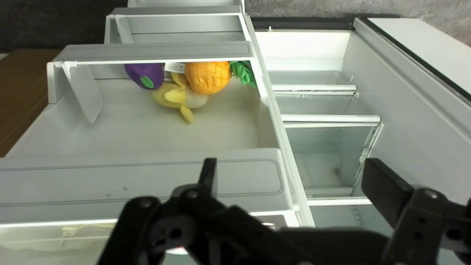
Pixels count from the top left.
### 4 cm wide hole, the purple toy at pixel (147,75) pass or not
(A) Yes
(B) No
B

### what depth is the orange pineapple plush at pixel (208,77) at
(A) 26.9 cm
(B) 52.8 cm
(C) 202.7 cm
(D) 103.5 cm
B

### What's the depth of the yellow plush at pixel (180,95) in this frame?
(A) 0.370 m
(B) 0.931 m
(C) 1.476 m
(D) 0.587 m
D

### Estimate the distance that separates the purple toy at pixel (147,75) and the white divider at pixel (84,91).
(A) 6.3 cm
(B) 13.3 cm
B

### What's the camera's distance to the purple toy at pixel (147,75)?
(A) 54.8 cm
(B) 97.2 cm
A

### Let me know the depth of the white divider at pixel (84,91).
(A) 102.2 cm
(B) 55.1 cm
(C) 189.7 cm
B

